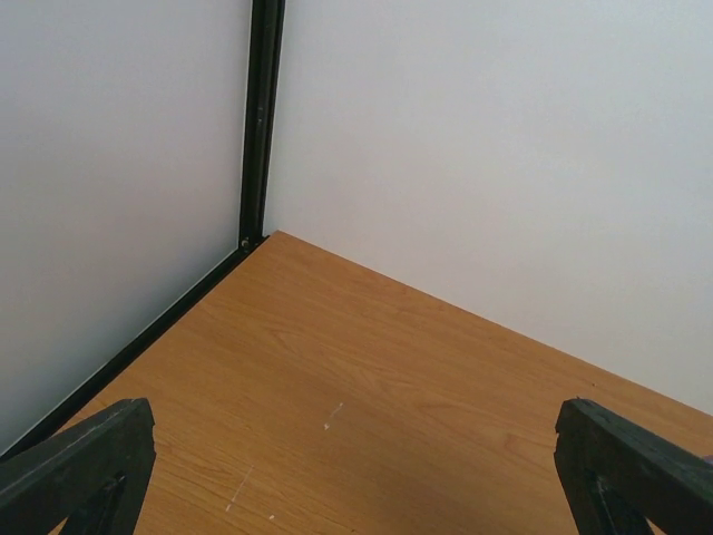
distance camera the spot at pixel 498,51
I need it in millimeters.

478mm

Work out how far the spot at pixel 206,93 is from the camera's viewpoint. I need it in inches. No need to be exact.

20in

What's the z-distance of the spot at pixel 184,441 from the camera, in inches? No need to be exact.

17in

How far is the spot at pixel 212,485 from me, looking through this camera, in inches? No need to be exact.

16in

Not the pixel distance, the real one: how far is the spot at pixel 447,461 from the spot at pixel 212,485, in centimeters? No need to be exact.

24cm

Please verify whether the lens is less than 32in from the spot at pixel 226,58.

yes

